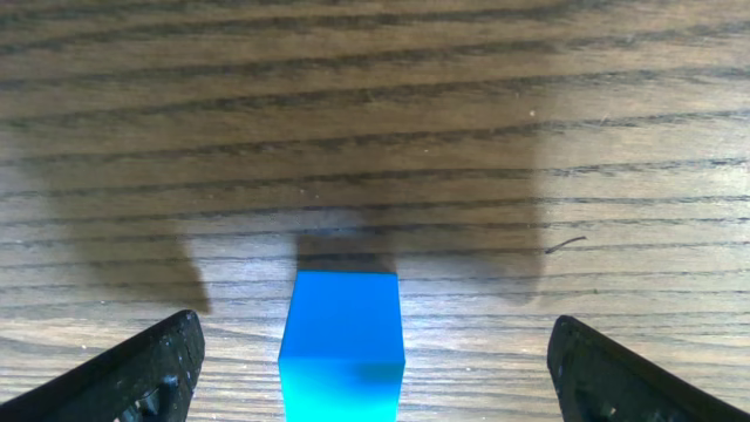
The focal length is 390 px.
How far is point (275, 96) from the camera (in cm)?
7.4
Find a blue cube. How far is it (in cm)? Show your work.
Pixel: (342, 359)
Opposite edges: (281, 346), (402, 346)
Span in pixels = 402 − 281 = 121 px
Actual span ≈ 2.5 cm
Depth = focal length × actual span / span in pixels = 390 × 2.5 / 121 = 8.1 cm
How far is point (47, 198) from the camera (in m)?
0.086
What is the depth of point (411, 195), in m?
0.088
